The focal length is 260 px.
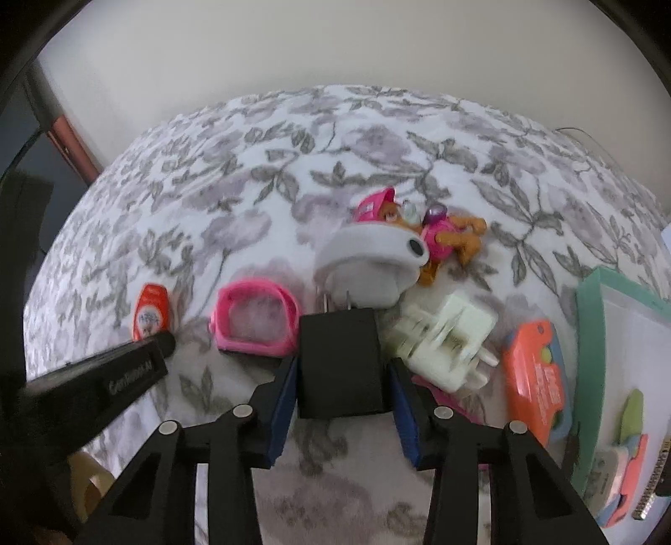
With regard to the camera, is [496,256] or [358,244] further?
[496,256]

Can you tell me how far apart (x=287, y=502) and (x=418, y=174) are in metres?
0.25

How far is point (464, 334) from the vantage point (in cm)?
9.6

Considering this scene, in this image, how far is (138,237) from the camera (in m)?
0.22

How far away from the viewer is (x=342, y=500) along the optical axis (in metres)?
0.10

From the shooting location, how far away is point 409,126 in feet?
0.76

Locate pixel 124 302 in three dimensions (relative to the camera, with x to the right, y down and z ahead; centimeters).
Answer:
(-20.2, 0.6, 18.0)

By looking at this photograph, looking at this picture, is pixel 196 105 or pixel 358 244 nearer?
pixel 358 244

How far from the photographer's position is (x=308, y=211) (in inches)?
7.46

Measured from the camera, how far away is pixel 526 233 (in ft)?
0.52

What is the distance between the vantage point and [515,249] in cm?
15.3

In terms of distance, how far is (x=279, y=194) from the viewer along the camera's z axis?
20.4cm

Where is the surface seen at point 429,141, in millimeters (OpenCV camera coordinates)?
(90, -154, 215)

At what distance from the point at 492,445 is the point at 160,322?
198 mm

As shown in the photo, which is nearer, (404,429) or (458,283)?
(404,429)

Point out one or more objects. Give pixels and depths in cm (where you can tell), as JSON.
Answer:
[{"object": "plain pale wall", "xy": [335, 50]}, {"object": "pink watch", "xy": [256, 318], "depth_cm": 15.6}, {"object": "toy dog", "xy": [453, 241], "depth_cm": 13.4}, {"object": "charger", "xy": [339, 364], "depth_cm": 11.0}]

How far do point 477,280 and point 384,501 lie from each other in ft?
0.46

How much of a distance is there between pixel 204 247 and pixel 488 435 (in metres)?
0.22
